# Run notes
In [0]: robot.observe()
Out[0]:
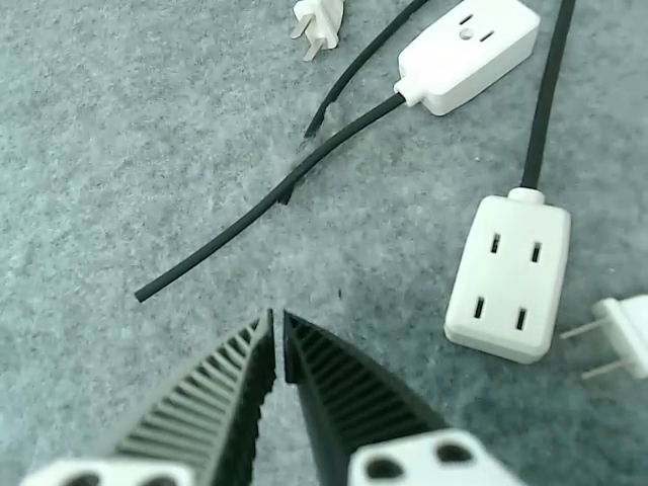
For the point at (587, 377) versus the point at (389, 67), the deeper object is the point at (389, 67).
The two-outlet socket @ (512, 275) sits 14cm from the camera.
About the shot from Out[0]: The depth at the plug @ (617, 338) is 14cm.
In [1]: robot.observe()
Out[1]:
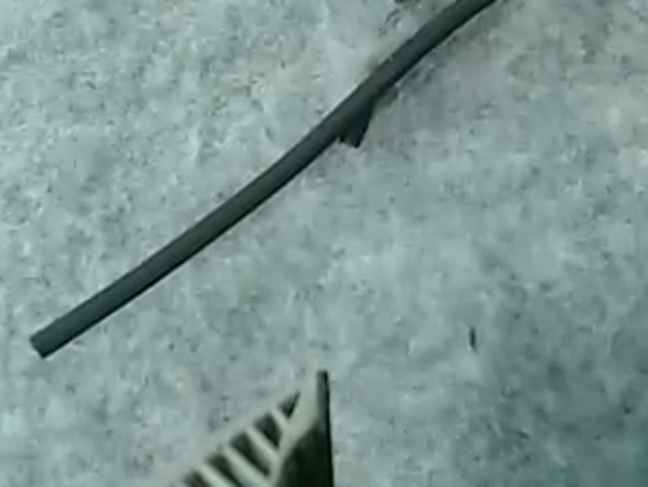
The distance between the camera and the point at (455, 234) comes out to 18cm.
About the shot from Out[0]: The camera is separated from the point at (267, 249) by 19cm.
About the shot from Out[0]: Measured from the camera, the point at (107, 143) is 23cm away.
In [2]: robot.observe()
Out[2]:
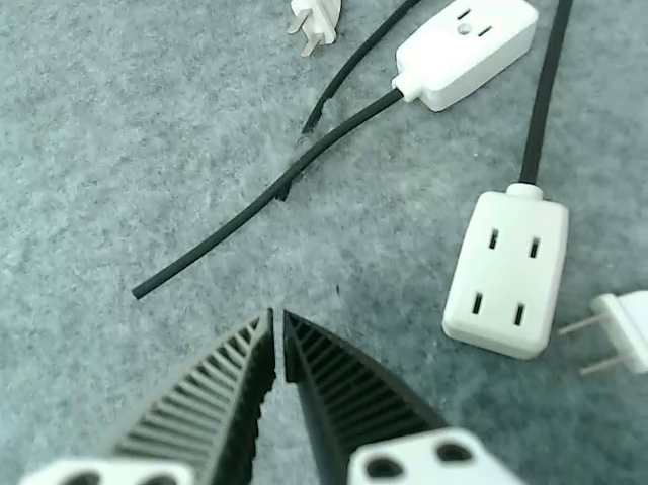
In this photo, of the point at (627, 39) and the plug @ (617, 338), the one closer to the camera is the plug @ (617, 338).
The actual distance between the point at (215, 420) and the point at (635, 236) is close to 15cm.
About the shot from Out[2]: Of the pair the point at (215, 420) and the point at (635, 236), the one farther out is the point at (635, 236).
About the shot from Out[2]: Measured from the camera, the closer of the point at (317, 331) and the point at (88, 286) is the point at (317, 331).
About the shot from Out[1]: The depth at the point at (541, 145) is 18cm.
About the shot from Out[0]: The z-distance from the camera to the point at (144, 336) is 19cm.
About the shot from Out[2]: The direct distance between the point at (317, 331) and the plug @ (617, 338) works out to 9cm.
